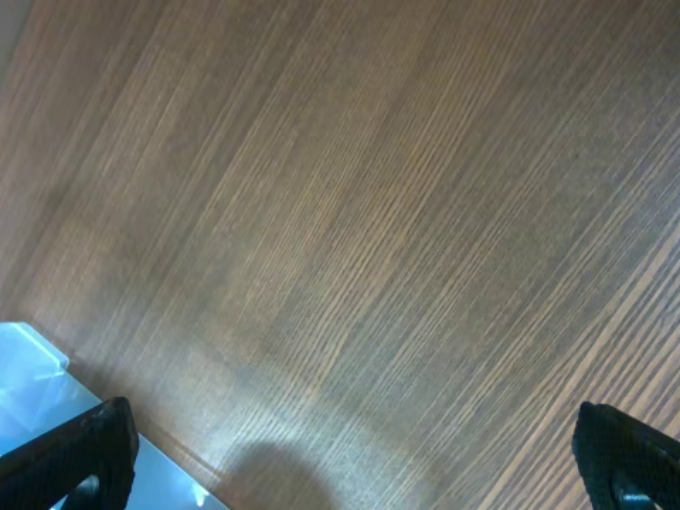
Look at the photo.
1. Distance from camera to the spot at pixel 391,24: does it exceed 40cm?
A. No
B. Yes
A
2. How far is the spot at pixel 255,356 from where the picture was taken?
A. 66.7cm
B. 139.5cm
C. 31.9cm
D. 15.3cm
C
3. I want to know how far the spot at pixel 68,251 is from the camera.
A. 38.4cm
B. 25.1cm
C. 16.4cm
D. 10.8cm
A
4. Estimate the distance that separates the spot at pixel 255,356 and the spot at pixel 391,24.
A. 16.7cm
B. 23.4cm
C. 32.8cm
B
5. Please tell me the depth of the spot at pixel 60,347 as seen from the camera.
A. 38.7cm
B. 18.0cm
A
